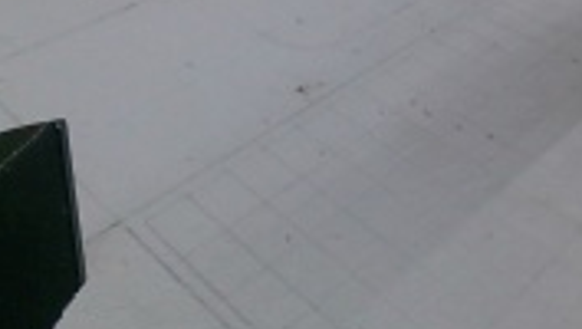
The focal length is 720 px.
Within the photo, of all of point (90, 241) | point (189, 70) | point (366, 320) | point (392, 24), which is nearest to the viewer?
point (366, 320)

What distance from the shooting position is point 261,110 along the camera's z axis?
1.061ft

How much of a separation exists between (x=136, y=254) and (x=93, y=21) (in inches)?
6.35

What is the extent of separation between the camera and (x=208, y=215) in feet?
0.914

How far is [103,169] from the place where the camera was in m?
0.297

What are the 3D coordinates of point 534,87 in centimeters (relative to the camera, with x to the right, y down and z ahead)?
(11.7, -3.7, 33.4)

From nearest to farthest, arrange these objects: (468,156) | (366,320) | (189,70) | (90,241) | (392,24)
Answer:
1. (366,320)
2. (90,241)
3. (468,156)
4. (189,70)
5. (392,24)

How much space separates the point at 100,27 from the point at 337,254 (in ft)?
0.617

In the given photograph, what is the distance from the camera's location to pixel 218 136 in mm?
312

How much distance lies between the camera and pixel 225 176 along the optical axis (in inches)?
11.58

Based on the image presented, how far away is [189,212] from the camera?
280 mm

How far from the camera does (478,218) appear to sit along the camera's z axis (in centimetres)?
27.6

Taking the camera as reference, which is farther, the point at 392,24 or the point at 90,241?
the point at 392,24

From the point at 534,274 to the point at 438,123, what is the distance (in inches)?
3.42

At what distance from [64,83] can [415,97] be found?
0.536 ft

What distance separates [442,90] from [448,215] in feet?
0.260

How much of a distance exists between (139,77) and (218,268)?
0.396ft

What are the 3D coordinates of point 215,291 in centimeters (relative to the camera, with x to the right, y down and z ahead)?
(-2.6, 4.3, 25.4)

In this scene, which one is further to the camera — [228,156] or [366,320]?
[228,156]

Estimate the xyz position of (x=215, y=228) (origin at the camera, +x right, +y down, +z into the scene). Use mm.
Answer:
(-28, 24, 274)

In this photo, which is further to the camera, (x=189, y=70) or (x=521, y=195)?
(x=189, y=70)

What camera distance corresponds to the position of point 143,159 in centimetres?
30.1

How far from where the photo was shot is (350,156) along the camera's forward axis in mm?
302
